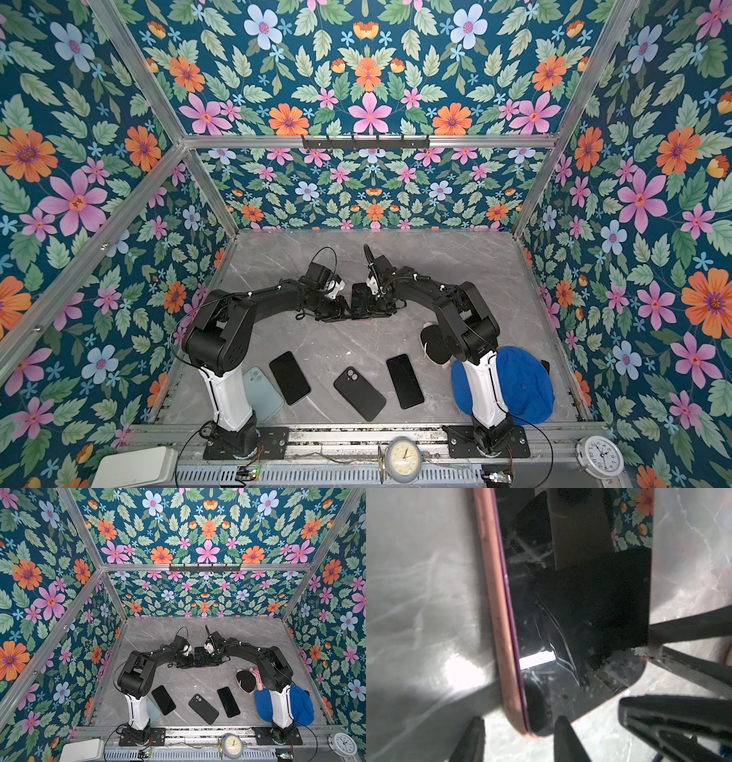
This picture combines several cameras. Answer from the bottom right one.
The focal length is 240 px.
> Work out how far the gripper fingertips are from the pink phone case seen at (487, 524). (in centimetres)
about 7.4 cm
